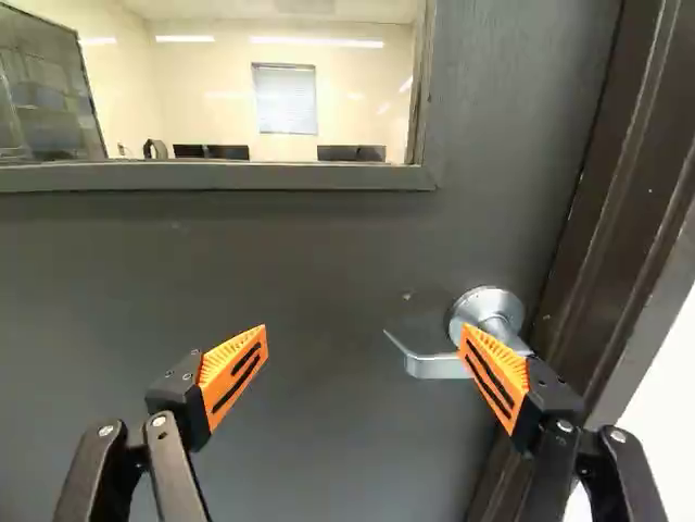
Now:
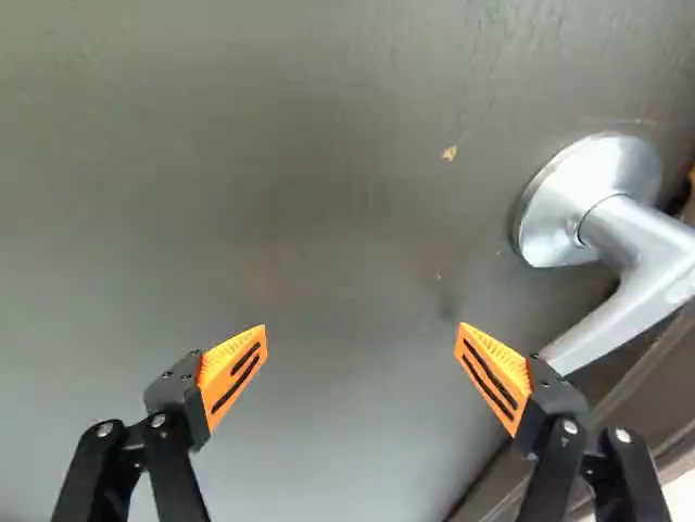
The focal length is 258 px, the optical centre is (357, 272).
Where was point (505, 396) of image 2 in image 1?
on the gripper
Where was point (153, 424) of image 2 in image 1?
on the gripper
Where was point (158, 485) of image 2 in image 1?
on the gripper
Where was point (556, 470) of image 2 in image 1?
on the gripper
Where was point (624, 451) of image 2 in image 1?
on the gripper
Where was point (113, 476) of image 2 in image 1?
on the gripper
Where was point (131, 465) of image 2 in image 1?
on the gripper
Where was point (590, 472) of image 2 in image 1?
on the gripper
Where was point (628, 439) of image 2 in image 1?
on the gripper
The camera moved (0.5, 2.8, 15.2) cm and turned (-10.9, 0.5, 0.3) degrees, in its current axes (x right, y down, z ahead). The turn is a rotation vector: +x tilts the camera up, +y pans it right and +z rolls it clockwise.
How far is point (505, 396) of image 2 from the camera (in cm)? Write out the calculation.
Same point in image 1: it moves with the camera, so can't triangulate
Estimated depth ≈ 12.8 cm
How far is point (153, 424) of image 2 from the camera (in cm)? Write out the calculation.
Same point in image 1: it moves with the camera, so can't triangulate
Estimated depth ≈ 9.8 cm
